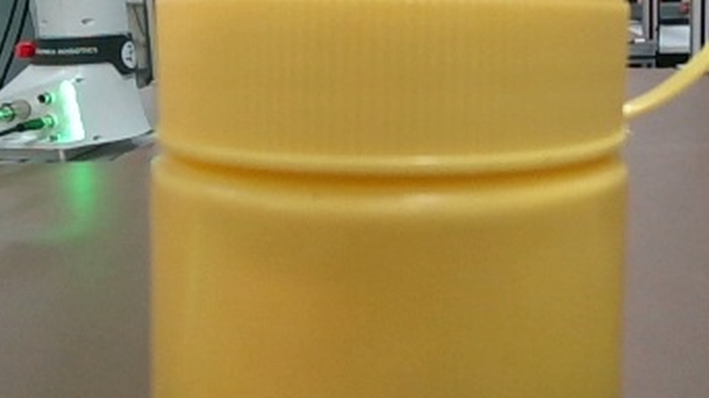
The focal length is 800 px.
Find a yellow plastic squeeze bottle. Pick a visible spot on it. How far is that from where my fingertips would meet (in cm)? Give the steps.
Where the fingertips would meet: at (418, 391), depth: about 16.4 cm
Yellow plastic squeeze bottle: at (390, 178), depth: about 7.6 cm
Ahead = object depth - fingertip depth = 7.6 - 16.4 = -8.8 cm
Right of the fingertips: about 0.3 cm
Down from the fingertips: about -5.2 cm
Distance = sqrt(ahead^2 + right^2 + down^2) = sqrt((-8.8)^2 + 0.3^2 + (-5.2)^2) = 10.2 cm
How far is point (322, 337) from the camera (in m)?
0.08
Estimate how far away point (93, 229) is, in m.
0.70
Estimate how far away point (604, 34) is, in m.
0.09
